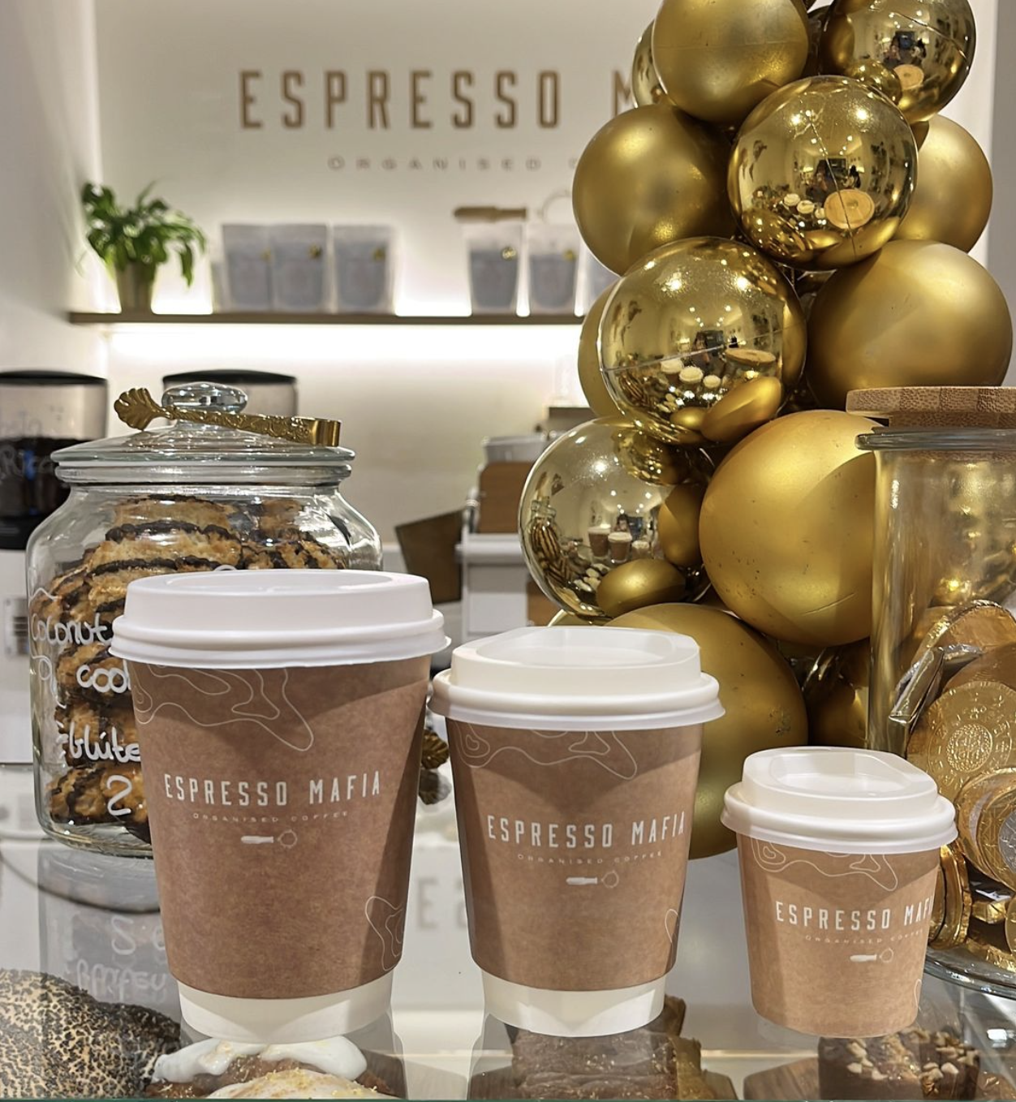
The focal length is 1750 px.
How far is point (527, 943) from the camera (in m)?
0.58
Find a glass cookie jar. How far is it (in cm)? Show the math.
Pixel: (147, 535)
Edge pixels: (40, 822), (246, 399)
Apparent size = sqrt((246 - 40)**2 + (822 - 399)**2) = 470 px
True size ~ 19.4 cm
Depth = focal length * true size / apparent size = 1750 * 19.4 / 470 = 72.2 cm
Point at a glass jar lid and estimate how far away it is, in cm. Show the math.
Pixel: (205, 444)
Edge pixels: (53, 453), (353, 453)
Apparent size = 353 - 53 = 300 px
True size ~ 12.5 cm
Depth = focal length * true size / apparent size = 1750 * 12.5 / 300 = 72.9 cm
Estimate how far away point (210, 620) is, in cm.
55.8
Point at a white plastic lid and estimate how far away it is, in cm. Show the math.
Pixel: (276, 619)
Edge pixels: (114, 622), (441, 616)
Apparent size = sqrt((441 - 114)**2 + (622 - 616)**2) = 327 px
True size ~ 10.5 cm
Depth = focal length * true size / apparent size = 1750 * 10.5 / 327 = 56.2 cm
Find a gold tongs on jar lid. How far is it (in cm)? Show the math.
Pixel: (221, 415)
Edge pixels: (118, 399), (338, 432)
Apparent size = sqrt((338 - 118)**2 + (432 - 399)**2) = 222 px
True size ~ 9.9 cm
Depth = focal length * true size / apparent size = 1750 * 9.9 / 222 = 78.0 cm
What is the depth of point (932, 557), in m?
0.66
